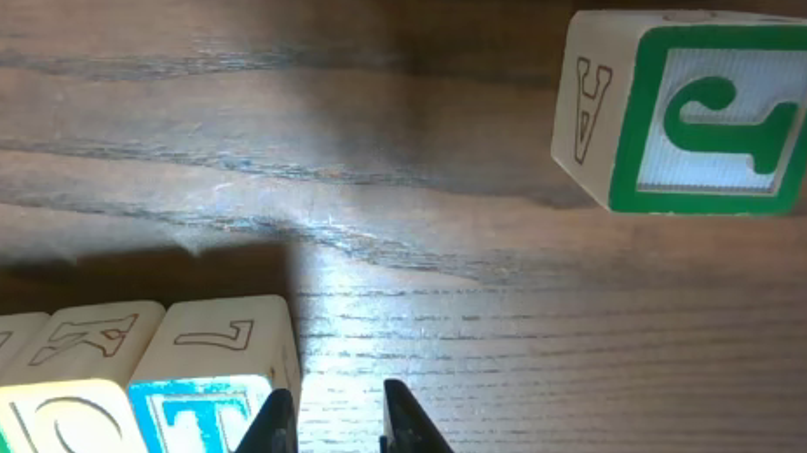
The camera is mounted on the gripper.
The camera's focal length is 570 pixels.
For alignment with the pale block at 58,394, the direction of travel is left.
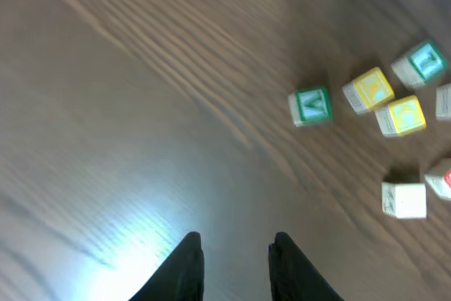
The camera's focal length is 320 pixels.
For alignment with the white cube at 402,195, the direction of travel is right.
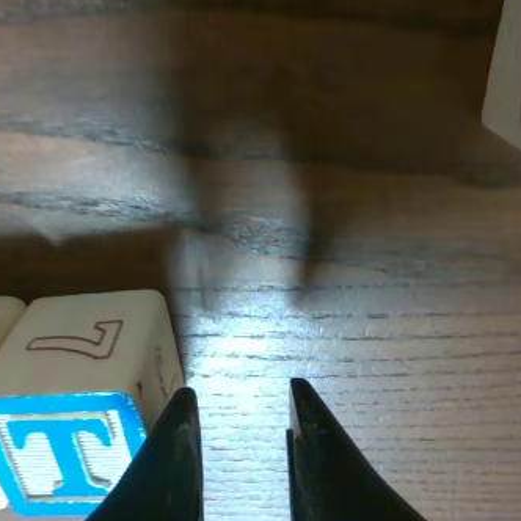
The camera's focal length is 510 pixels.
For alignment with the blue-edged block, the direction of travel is left.
